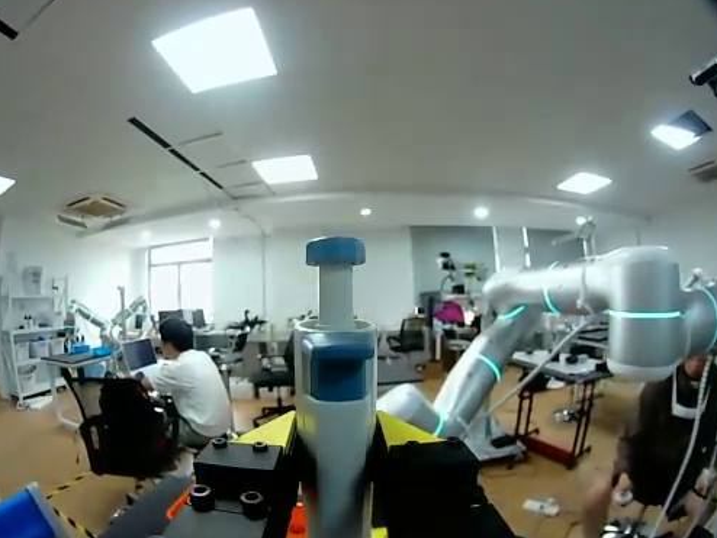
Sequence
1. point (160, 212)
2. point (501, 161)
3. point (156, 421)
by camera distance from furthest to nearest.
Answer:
point (160, 212)
point (501, 161)
point (156, 421)

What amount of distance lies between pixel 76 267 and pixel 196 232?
2.318 meters

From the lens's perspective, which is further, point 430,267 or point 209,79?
point 430,267

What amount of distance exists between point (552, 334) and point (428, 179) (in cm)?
277.8

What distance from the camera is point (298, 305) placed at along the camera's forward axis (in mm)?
5242

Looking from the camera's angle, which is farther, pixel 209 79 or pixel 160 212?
pixel 160 212

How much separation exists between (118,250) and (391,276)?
5.358m

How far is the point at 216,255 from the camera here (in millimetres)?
5297

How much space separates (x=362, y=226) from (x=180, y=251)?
3573mm

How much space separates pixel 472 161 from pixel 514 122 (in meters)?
0.896

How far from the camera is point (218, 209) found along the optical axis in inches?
149.97

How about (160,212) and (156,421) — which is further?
(160,212)

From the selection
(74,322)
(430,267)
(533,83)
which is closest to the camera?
(533,83)

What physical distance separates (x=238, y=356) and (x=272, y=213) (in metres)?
2.613

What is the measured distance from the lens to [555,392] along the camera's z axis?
3.199 meters

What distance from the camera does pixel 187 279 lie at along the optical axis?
530.6 centimetres

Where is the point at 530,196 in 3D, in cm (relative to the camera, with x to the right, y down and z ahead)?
(252.6, -111.0, 394.5)

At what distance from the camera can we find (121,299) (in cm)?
240.4

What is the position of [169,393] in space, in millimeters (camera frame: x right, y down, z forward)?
(-1210, 782, 1586)

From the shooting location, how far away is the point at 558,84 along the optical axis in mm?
1544

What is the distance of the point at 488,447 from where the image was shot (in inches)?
74.63

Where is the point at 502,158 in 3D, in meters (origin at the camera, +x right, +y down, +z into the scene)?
(1.556, -1.207, 2.913)

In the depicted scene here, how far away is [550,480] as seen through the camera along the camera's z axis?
4.631 ft
